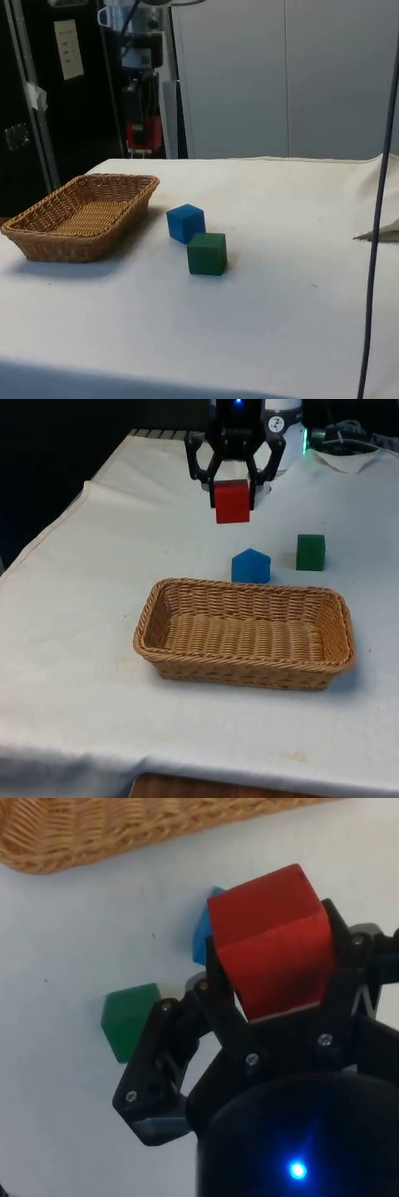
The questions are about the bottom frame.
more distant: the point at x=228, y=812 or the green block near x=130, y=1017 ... the green block near x=130, y=1017
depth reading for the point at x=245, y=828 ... 40.1 cm
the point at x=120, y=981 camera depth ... 47.8 cm
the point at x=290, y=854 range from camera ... 41.3 cm
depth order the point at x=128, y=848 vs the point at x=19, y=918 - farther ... the point at x=19, y=918
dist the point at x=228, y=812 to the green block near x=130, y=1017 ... 19.3 cm
